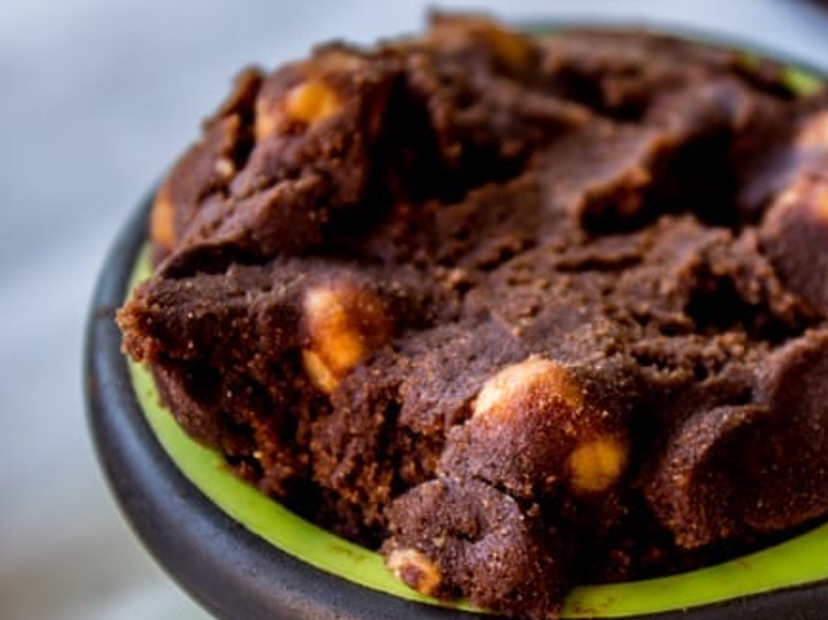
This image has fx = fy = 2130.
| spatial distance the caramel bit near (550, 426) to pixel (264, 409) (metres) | 0.022 |
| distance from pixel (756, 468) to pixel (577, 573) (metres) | 0.014 |
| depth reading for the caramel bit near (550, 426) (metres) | 0.142 |
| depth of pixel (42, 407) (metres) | 0.201 |
